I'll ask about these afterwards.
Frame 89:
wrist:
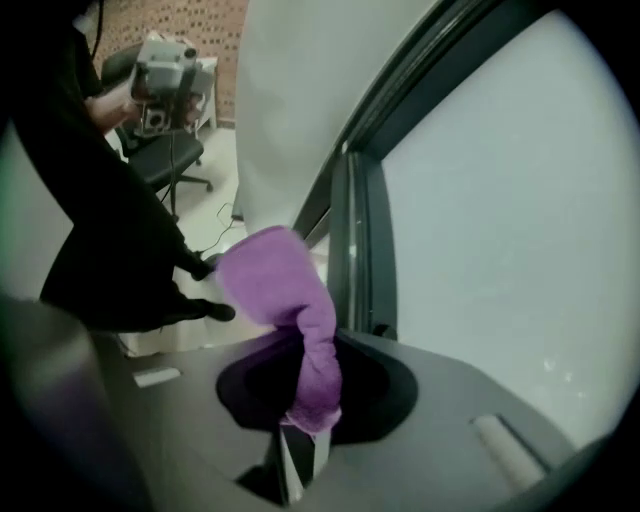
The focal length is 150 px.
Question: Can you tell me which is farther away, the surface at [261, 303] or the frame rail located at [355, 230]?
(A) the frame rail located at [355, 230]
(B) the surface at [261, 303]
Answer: A

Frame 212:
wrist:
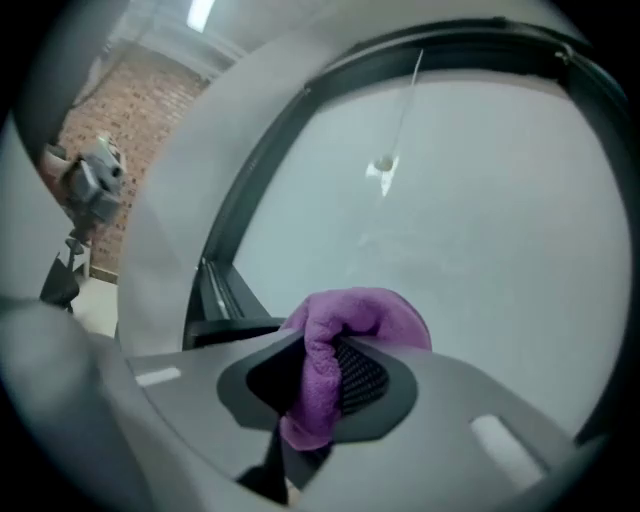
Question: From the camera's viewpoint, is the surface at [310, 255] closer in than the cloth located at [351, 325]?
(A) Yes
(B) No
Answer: B

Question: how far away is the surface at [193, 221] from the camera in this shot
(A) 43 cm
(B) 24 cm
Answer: A

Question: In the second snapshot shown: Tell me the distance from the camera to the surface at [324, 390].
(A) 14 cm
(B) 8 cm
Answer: B

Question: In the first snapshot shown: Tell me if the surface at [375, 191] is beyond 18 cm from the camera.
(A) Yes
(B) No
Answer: A

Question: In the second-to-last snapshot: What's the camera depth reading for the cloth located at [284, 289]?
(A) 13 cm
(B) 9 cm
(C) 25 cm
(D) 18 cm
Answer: B

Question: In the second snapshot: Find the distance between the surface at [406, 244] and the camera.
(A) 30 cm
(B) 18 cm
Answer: B

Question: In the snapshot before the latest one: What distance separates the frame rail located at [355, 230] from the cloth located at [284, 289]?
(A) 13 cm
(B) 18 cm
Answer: B

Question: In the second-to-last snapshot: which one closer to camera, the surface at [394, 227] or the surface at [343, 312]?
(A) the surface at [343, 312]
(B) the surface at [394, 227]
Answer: A

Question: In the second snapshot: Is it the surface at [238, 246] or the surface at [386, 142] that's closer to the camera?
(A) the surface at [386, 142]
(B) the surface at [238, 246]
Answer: A

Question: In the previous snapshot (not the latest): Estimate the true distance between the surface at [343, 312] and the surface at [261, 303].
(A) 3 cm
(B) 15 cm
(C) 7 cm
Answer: B

